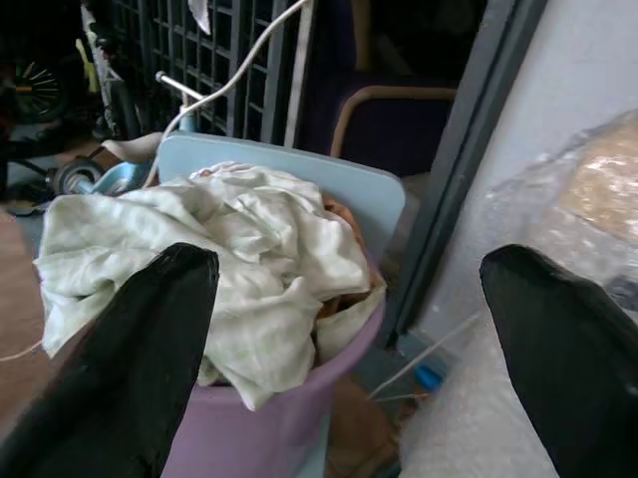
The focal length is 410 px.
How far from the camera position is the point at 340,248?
0.394 metres

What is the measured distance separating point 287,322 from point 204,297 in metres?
0.219

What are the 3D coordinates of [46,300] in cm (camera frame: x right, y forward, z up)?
(-24.2, 35.8, -5.9)

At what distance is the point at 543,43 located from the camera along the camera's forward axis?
0.703 meters

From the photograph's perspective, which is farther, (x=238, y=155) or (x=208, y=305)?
(x=238, y=155)

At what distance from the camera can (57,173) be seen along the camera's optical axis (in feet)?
4.402

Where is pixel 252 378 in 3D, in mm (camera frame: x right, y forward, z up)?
(-49, 294, -105)

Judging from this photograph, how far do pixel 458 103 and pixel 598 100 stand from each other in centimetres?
23.1

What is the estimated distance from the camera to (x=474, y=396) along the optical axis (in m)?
0.304

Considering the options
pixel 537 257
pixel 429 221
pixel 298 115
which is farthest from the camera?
pixel 298 115

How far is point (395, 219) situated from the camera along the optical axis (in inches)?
23.43

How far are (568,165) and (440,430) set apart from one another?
23.1 cm

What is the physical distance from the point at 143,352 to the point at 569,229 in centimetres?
24.3

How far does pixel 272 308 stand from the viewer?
0.303 meters

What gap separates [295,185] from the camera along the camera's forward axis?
1.710 feet

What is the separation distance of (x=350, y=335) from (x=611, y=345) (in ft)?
1.024

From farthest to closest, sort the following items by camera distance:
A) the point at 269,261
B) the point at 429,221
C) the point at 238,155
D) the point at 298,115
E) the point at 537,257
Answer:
the point at 298,115 → the point at 429,221 → the point at 238,155 → the point at 269,261 → the point at 537,257

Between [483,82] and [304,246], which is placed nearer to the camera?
[304,246]

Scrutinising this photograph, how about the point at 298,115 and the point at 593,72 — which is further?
the point at 298,115

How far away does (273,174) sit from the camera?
1.819 ft

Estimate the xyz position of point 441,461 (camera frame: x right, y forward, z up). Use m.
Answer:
(0.099, 0.331, -0.186)

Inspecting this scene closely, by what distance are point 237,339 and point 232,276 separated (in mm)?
47

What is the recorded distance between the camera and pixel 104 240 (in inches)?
14.72
